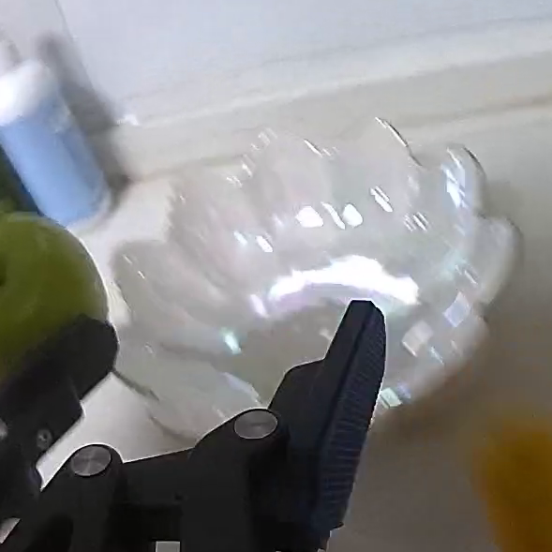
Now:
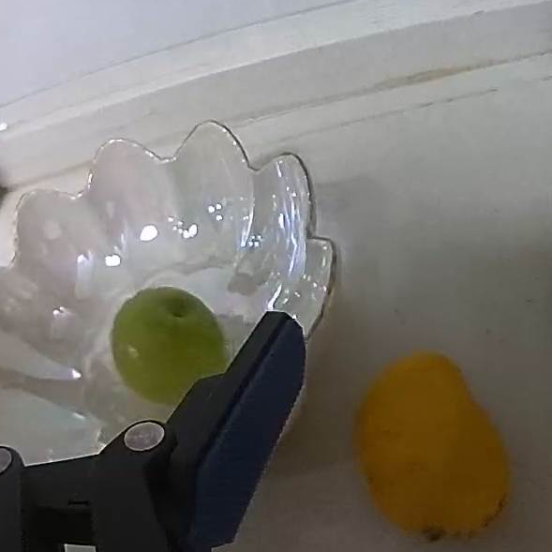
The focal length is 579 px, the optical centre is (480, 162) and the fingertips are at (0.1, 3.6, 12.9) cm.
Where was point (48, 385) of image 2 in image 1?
[203, 354]
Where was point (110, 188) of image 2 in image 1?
[267, 175]
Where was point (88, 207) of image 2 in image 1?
[243, 191]
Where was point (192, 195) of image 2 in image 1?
[354, 184]
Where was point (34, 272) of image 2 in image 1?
[191, 246]
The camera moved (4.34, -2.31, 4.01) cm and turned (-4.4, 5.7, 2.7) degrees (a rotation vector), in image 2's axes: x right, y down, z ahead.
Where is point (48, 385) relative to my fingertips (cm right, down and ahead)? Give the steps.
Same point in image 1: (203, 354)
Lens distortion: too large to triangulate
Depth by eye ≈ 20.1 cm
Right of the camera ≈ -20.4 cm
Down from the camera ≈ 10.5 cm
Offset = (right, down, depth) - fingertips = (-20.4, 10.5, 20.1) - (0.1, 3.6, 12.9) = (-20.5, 6.9, 7.2) cm
Between the fingers? no
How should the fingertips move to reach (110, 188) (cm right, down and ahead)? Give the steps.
Same point in image 1: (267, 175)
Lens distortion: too large to triangulate
Depth by eye ≈ 26.0 cm
Right of the camera ≈ -19.5 cm
Down from the camera ≈ 1.4 cm
Offset = (right, down, depth) - fingertips = (-19.5, 1.4, 26.0) - (0.1, 3.6, 12.9) = (-19.6, -2.2, 13.1) cm
Between the fingers? no
